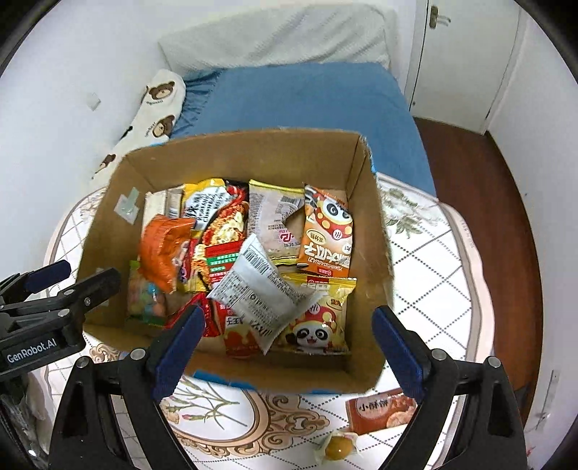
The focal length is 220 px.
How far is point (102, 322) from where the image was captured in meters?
0.211

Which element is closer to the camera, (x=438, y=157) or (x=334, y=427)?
(x=334, y=427)

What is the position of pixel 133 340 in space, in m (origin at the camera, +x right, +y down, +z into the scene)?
(-0.177, 0.110, 0.195)

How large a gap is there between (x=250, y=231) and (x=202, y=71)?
1.539 m

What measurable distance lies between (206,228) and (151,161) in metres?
0.139

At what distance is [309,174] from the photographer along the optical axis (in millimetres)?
282

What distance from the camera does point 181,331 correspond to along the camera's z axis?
8.4 centimetres

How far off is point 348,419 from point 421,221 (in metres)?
0.290

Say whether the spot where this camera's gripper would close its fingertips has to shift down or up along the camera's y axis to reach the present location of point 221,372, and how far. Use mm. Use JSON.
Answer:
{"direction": "down", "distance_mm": 64}

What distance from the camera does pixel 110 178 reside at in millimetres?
228

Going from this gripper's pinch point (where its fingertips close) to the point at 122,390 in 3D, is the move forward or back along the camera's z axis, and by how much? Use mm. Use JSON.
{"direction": "back", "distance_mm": 83}

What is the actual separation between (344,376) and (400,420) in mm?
140

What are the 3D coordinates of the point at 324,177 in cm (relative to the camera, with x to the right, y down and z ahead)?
(4.9, -8.9, 28.2)

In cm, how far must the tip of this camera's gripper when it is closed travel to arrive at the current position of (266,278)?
7.7

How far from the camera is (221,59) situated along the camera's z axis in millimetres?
1029

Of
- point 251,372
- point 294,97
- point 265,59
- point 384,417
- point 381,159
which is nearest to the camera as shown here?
point 251,372

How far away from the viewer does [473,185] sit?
1.088 metres

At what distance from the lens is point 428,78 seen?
3.294ft

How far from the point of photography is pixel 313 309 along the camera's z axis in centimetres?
21.2

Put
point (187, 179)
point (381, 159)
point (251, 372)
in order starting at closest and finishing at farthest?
point (251, 372), point (187, 179), point (381, 159)

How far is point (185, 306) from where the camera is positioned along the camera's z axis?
9.43 inches

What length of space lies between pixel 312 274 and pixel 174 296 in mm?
181

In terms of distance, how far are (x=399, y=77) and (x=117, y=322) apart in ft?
6.017

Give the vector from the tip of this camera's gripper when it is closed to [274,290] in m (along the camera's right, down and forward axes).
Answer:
(-0.013, 0.005, 0.072)

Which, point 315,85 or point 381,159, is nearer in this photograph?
point 381,159

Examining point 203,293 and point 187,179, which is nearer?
point 203,293

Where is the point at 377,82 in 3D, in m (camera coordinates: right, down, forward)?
(0.479, -0.864, 0.877)
